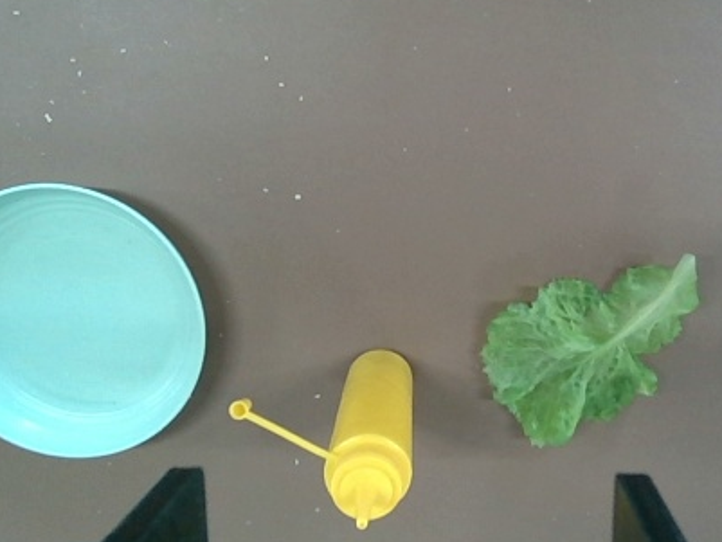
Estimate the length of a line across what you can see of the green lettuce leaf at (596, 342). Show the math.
True size: about 15.9 cm
Opposite edges: (494, 395), (695, 291)
Size in the image = sqrt((695 - 494)^2 + (395 - 291)^2) = 226 px
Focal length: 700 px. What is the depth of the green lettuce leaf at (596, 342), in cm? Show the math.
Distance = focal length * true size / size in the image = 700 * 15.9 / 226 = 49.2 cm
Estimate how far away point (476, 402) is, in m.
0.518
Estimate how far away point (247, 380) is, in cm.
51.4
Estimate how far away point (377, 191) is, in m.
0.487
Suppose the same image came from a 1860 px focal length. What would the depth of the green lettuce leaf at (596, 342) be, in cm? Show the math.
Distance = focal length * true size / size in the image = 1860 * 15.9 / 226 = 130.9 cm
